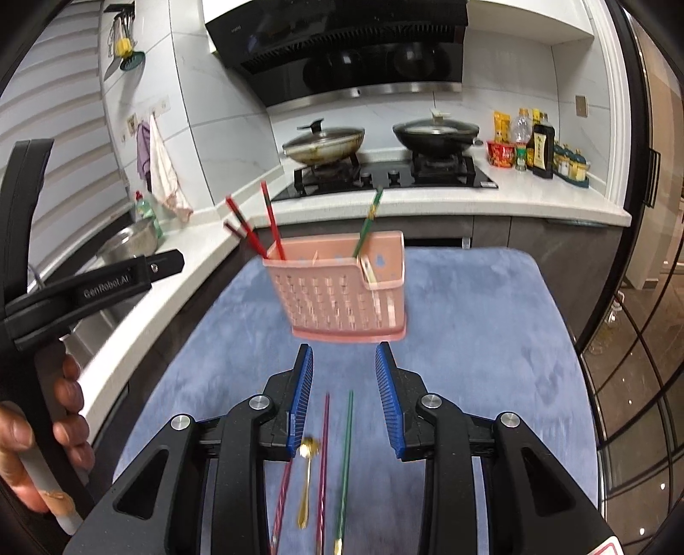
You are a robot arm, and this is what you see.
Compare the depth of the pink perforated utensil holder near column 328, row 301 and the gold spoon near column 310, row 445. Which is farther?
The pink perforated utensil holder is farther.
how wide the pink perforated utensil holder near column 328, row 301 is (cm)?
I'd put it at 17.5 centimetres.
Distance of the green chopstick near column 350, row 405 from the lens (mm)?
The depth is 313 millimetres.
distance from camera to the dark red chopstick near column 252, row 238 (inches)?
About 12.6 inches from the camera.
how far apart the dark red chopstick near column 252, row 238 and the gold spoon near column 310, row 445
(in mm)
Best guess: 265 millimetres.
